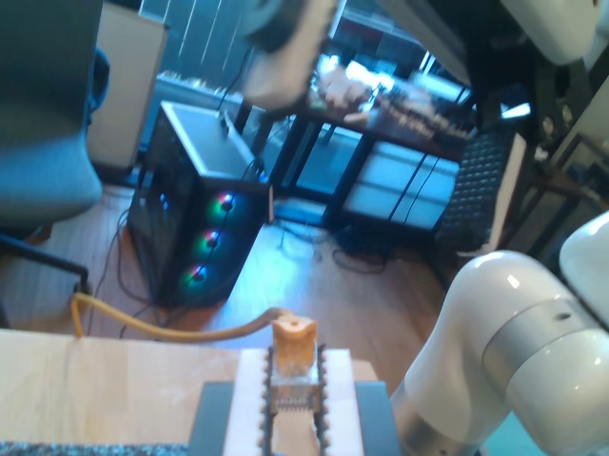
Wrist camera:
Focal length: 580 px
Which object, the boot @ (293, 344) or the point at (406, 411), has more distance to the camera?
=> The point at (406, 411).
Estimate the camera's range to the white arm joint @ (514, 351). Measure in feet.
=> Around 1.5 feet.
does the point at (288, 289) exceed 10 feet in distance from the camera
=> No.
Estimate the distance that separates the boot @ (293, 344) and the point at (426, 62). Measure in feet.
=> Around 7.8 feet.
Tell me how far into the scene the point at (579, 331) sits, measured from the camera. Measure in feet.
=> Around 1.5 feet.
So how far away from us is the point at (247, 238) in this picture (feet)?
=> Around 6.2 feet.
